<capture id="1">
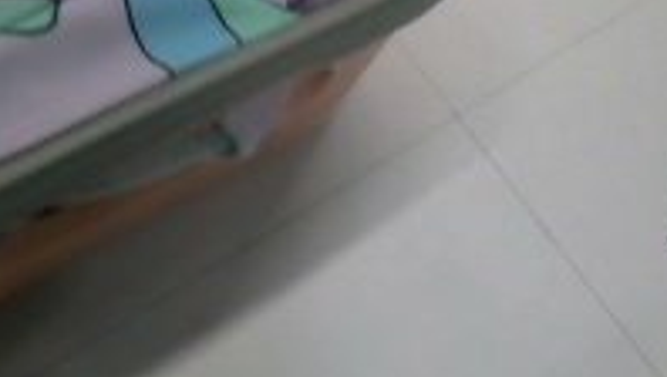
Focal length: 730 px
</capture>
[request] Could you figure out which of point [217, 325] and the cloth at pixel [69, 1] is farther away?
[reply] point [217, 325]
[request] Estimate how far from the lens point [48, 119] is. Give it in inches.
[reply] ~4.3 inches
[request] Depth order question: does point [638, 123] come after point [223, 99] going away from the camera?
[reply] yep
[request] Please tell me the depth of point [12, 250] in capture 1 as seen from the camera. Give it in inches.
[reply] ~5.8 inches
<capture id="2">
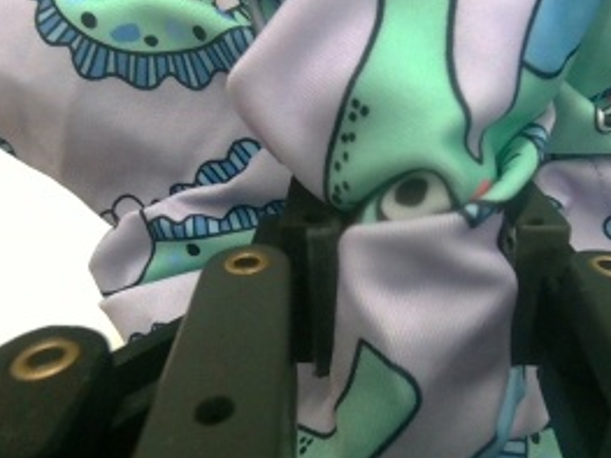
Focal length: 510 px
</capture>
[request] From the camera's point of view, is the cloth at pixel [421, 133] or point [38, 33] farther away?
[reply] point [38, 33]
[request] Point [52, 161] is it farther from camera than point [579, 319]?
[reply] yep
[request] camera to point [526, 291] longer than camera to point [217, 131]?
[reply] nope
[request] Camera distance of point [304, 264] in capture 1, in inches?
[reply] ~8.0 inches
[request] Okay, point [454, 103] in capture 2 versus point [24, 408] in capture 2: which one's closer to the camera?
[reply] point [24, 408] in capture 2
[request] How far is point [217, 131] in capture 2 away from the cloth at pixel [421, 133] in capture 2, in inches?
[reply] ~2.2 inches
